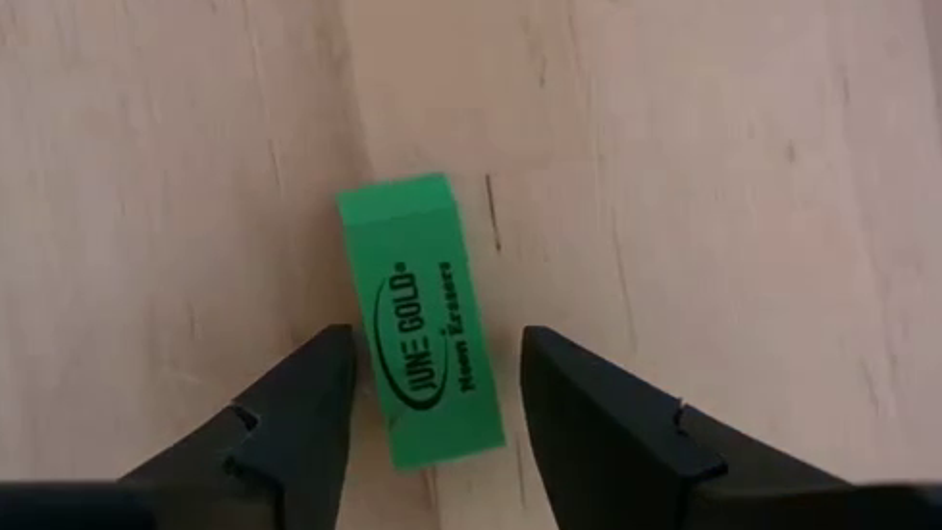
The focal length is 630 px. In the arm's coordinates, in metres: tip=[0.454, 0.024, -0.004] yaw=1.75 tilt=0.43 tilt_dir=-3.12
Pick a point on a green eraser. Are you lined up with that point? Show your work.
Green eraser: at (399, 212)
Where the gripper would land: (448, 350)
Gap right in the image ≈ -0.009 m
Gap up in the image ≈ 0.022 m
Image right, in the arm's axes = (cos(yaw), sin(yaw)) = (cos(1.75), sin(1.75)) = (-0.178, 0.984)
Image up, in the arm's axes = (-sin(yaw), cos(yaw)) = (-0.984, -0.178)
Move = gap right × image right + gap up × image up = -0.009 × (-0.178, 0.984) + 0.022 × (-0.984, -0.178) = (-0.020, -0.013) m
Goal = tip + move = (0.454, 0.024) + (-0.020, -0.013) = (0.434, 0.011) m
Distance to move = √((-0.020)² + (-0.013)²) = 0.024 m
Lined up (within 0.02 m)? 0.024 ≥ 0.02, so no
